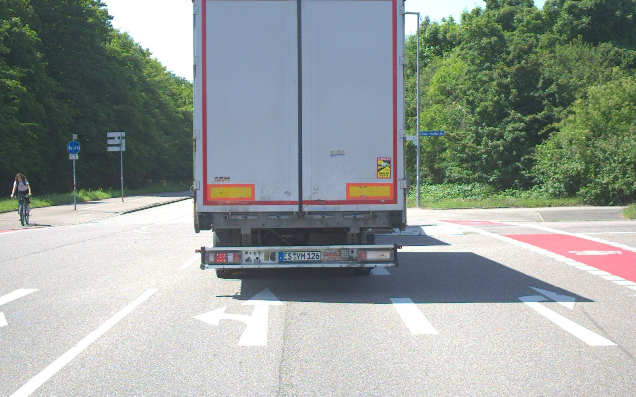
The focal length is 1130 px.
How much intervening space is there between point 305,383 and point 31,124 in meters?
67.0

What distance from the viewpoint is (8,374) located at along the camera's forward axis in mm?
8665

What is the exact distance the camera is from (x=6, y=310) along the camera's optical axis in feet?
40.7

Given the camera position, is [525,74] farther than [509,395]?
Yes

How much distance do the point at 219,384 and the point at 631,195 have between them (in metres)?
36.4

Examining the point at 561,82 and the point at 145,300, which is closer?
the point at 145,300

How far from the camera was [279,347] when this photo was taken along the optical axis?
32.4 feet

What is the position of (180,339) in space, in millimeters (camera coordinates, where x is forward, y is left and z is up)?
(10488, 1248, -1329)

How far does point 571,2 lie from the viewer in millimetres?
59061

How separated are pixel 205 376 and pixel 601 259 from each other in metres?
11.6

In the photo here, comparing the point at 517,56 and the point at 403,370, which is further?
the point at 517,56

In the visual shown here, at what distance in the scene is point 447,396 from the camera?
779cm

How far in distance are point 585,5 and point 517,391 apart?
52532 mm

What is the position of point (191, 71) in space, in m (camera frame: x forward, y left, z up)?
(12.92, 1.42, 1.39)

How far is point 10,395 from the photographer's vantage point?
7705 millimetres

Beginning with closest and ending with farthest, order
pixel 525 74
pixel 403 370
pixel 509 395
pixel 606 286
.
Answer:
pixel 509 395 → pixel 403 370 → pixel 606 286 → pixel 525 74

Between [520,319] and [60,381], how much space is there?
211 inches

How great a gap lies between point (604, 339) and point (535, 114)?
40.1m

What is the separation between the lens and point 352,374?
8.62 m

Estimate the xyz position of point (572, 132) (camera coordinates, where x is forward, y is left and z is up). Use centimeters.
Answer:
(4586, -1039, 249)

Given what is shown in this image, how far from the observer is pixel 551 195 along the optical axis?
44.6 meters

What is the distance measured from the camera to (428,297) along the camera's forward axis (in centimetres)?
1361

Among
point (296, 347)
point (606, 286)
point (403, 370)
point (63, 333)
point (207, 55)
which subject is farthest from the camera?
point (606, 286)
